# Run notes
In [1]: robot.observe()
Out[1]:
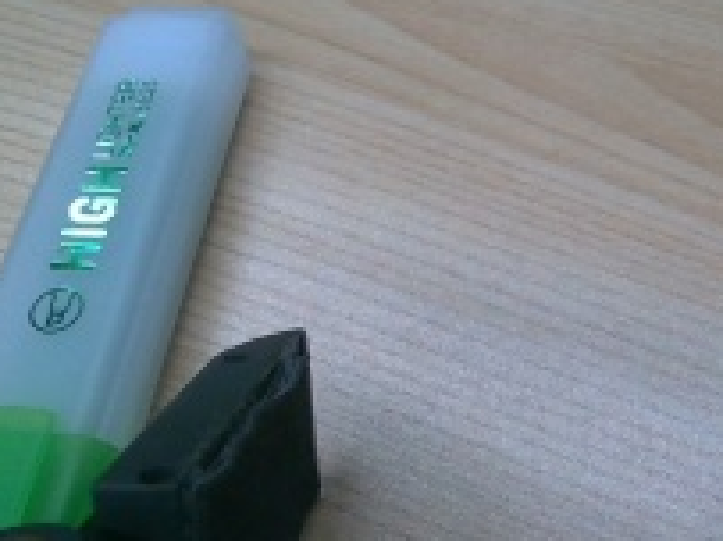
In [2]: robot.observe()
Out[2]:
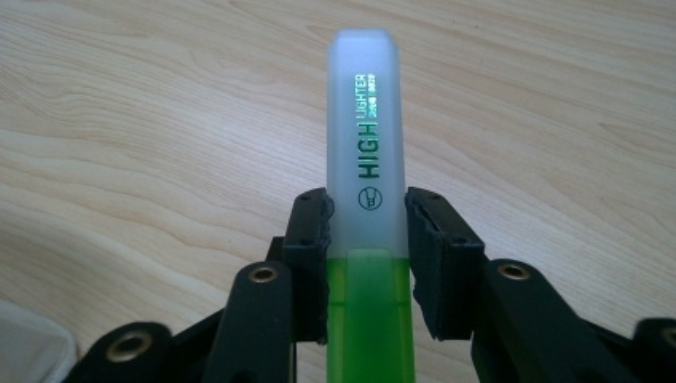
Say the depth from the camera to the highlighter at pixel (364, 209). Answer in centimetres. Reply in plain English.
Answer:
The image puts the highlighter at pixel (364, 209) at a depth of 9.5 cm.
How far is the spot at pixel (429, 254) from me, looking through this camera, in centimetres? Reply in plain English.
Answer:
In camera coordinates, the spot at pixel (429, 254) has a depth of 7.8 cm.
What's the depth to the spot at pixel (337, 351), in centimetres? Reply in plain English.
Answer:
The camera is separated from the spot at pixel (337, 351) by 8.1 cm.
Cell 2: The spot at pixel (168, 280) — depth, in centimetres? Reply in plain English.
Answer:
The range from the camera to the spot at pixel (168, 280) is 18.7 cm.
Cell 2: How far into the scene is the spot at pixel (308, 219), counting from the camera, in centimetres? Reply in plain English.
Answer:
The distance from the camera to the spot at pixel (308, 219) comes out to 8.2 cm.
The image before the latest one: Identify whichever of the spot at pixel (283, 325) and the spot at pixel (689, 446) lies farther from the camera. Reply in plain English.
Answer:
Of the pair the spot at pixel (283, 325) and the spot at pixel (689, 446), the one farther out is the spot at pixel (283, 325).
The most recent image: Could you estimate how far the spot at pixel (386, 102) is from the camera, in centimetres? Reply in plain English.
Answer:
The distance from the camera to the spot at pixel (386, 102) comes out to 10.7 cm.
